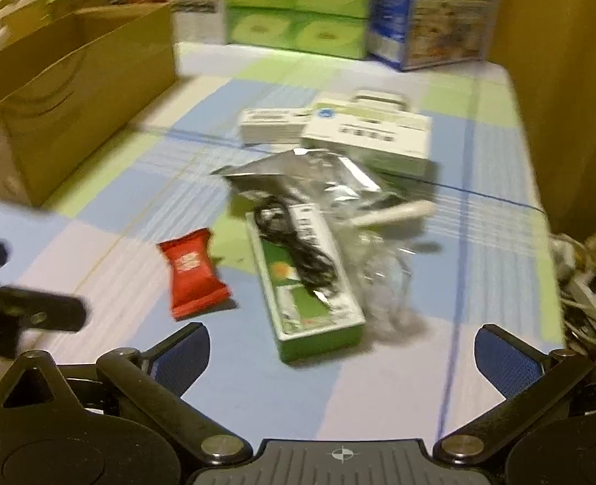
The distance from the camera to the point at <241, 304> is 12.1 inches.
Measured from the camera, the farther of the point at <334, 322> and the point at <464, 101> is the point at <464, 101>.
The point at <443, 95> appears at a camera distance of 22.5 inches.
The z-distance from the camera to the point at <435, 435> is 9.1 inches.
